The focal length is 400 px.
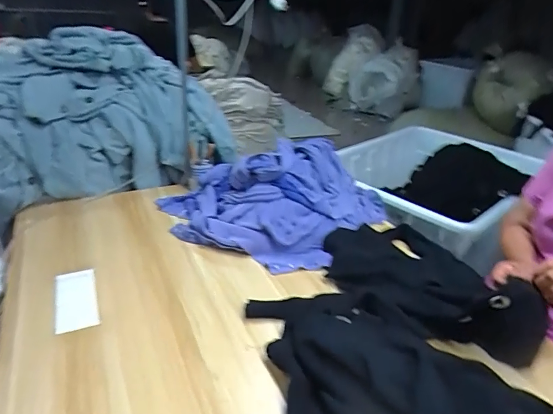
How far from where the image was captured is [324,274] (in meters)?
0.973

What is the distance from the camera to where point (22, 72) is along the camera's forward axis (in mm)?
1337

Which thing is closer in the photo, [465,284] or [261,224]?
[465,284]

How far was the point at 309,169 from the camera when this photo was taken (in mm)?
1207

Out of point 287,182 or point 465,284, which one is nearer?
point 465,284

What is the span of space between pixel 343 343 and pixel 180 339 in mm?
337

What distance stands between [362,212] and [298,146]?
0.912ft

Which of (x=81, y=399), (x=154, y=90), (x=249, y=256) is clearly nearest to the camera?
(x=81, y=399)

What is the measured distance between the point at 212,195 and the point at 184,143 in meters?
0.218

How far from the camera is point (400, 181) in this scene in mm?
2185

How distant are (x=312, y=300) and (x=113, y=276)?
471 mm

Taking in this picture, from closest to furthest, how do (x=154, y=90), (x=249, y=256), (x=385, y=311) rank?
(x=385, y=311) < (x=249, y=256) < (x=154, y=90)

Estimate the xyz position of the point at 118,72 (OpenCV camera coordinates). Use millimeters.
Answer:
(-514, -437, 1306)

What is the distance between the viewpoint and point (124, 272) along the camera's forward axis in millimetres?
967

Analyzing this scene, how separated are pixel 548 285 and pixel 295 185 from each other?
2.023ft

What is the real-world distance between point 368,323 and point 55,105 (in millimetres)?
1106

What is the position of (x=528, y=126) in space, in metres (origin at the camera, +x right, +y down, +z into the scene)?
(1.345, -0.428, 2.169)

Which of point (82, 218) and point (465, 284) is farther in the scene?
point (82, 218)

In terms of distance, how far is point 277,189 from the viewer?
111.0 cm

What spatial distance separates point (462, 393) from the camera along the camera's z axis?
0.593m

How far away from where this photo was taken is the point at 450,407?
0.576 metres

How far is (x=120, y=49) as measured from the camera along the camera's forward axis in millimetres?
1427

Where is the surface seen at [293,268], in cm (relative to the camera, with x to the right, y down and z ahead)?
(4.2, 15.3, 99.9)
